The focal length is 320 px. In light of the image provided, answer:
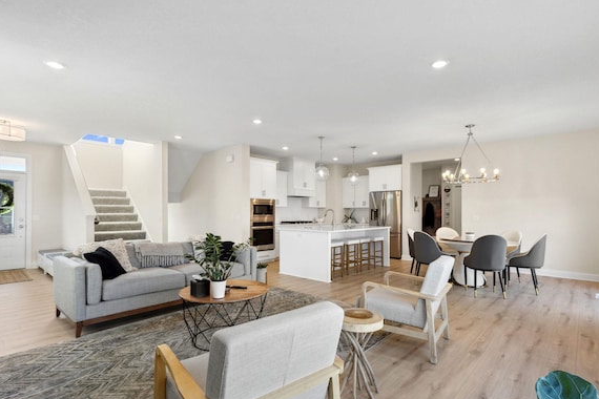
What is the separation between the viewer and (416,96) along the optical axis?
151 inches

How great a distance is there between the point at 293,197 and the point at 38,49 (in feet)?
22.0

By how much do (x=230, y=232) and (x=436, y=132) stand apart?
4547 mm

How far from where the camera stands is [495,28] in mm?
2413

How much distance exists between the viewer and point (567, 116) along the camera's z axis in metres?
4.64

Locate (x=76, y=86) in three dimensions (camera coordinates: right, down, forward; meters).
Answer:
(-2.47, -1.25, 3.54)

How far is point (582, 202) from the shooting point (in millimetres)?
5506

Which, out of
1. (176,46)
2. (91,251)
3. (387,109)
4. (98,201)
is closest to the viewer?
(176,46)

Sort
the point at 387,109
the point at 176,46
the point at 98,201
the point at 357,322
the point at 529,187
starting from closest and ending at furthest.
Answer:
the point at 357,322, the point at 176,46, the point at 387,109, the point at 529,187, the point at 98,201

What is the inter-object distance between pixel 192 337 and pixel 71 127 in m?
4.54

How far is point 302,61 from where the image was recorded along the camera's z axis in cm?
297

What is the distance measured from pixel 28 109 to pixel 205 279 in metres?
3.71

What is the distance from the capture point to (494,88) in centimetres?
359

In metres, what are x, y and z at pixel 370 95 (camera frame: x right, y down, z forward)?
(0.85, -1.25, 3.82)

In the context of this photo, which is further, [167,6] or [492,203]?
[492,203]

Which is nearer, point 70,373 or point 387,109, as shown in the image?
point 70,373

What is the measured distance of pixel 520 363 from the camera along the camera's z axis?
8.34 ft

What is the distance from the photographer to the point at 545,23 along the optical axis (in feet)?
7.71

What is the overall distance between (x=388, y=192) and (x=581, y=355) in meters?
5.59

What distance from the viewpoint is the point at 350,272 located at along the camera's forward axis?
20.4 ft

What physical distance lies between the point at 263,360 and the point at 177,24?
238cm

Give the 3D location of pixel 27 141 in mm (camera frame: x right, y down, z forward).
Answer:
(-5552, -1188, 6532)

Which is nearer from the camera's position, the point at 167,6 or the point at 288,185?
the point at 167,6
